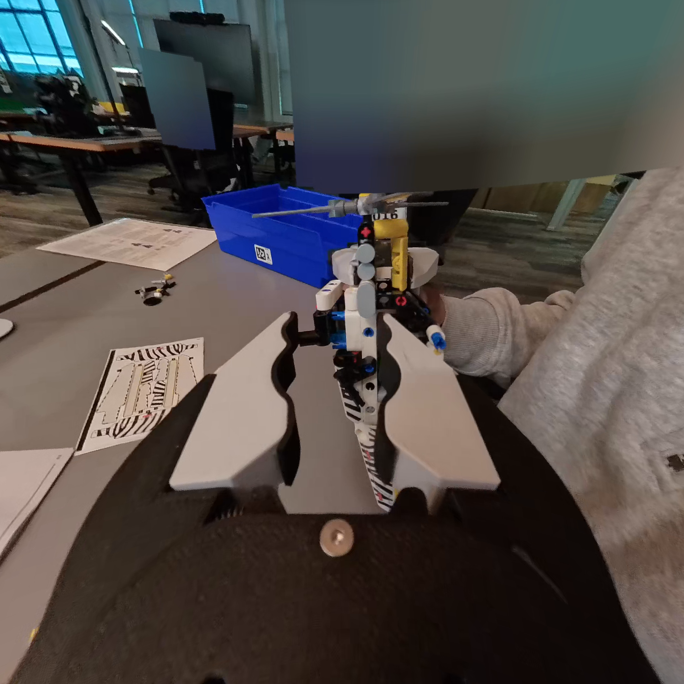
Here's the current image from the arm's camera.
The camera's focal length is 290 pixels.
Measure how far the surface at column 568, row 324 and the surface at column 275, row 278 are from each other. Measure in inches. Looks like 17.5 in.
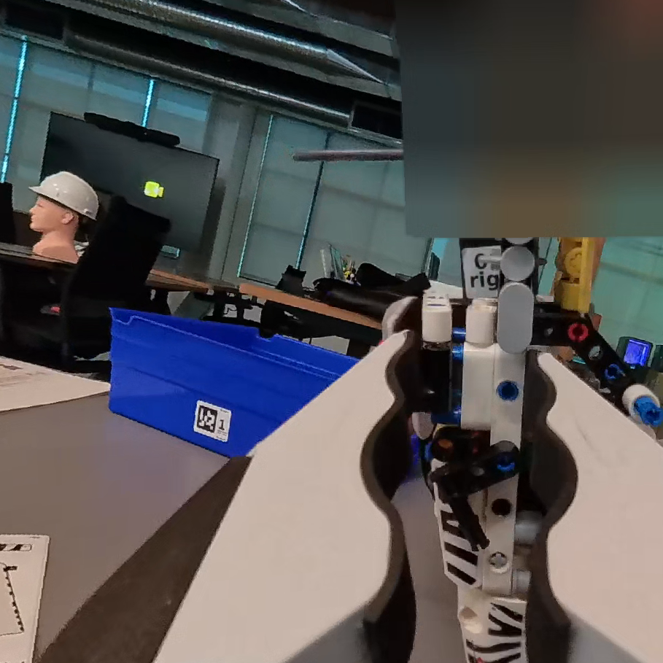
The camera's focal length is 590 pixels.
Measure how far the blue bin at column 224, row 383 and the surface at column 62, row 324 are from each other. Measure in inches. Looks like 79.2 in.
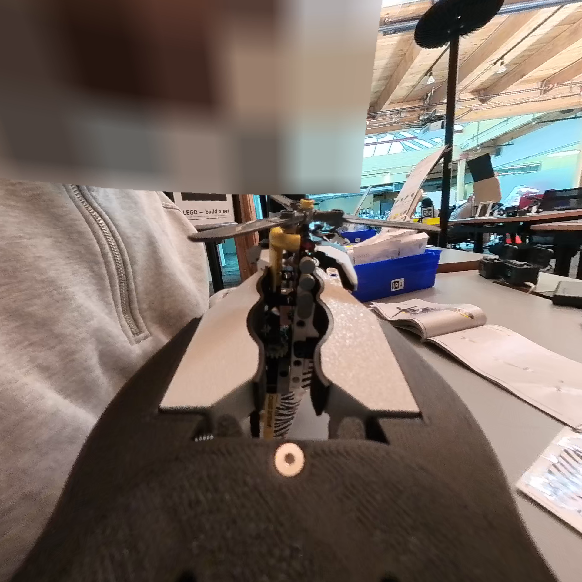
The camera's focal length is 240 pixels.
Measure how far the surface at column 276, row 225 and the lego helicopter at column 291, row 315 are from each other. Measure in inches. Looks like 1.9 in.
